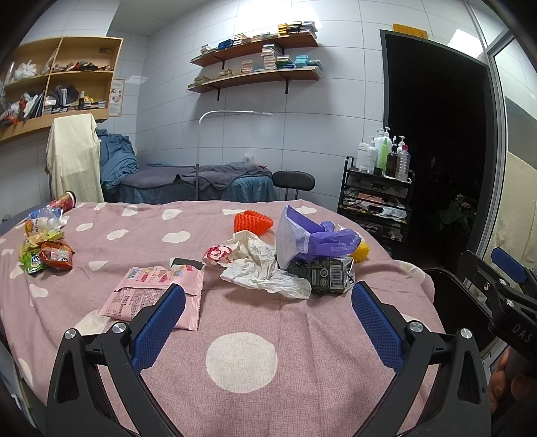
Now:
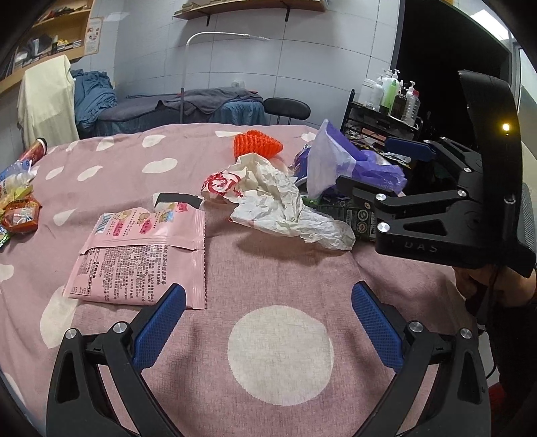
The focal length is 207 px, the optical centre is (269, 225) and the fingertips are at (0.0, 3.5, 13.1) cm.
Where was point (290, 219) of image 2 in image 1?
[262, 278]
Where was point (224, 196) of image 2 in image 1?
[218, 262]
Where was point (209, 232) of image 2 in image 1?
[207, 287]
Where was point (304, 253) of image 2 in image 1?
[272, 302]
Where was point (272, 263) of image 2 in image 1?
[247, 307]
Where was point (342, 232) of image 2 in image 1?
[300, 286]
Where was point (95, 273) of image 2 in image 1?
[126, 302]
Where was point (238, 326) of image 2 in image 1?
[215, 342]
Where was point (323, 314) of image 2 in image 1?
[275, 339]
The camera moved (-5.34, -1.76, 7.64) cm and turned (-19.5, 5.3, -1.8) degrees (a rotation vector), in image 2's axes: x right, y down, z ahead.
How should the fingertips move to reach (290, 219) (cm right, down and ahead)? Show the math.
In image 1: (262, 278)
Lens distortion: small
Corrected for the turn = (262, 278) rotated by (19.5, -5.3, 1.8) degrees = (242, 206)
Shift in x = 242 - 290 = -48 px
Pixels from centre = 242 - 269 = -27 px
Depth = (focal length * move right - pixels from centre * move ahead) / shift = (207 * (-5.34) - (-27) * 7.64) / (-48) = (-1105.38 - (-206.28)) / (-48) = -899.1 / (-48) = 18.7 cm
Right of the camera = (x - centre x) * depth / focal length = (290 - 269) * 18.7 / 207 = 1.9 cm
Down from the camera = (y - centre y) * depth / focal length = (219 - 225) * 18.7 / 207 = -0.5 cm
Offset = (right, down, depth) - fingertips = (1.9, -0.5, 18.7) - (0.0, 3.5, 13.1) = (1.9, -4.0, 5.6) cm
Between the fingers? no
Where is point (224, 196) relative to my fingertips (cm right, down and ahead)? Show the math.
In image 1: (218, 262)
Lens distortion: too large to triangulate
Estimated depth ~ 19.1 cm
Right of the camera = (x - centre x) * depth / focal length = (224 - 269) * 19.1 / 207 = -4.2 cm
Down from the camera = (y - centre y) * depth / focal length = (196 - 225) * 19.1 / 207 = -2.7 cm
Offset = (right, down, depth) - fingertips = (-4.2, -2.7, 19.1) - (0.0, 3.5, 13.1) = (-4.2, -6.2, 6.0) cm
Between the fingers? no
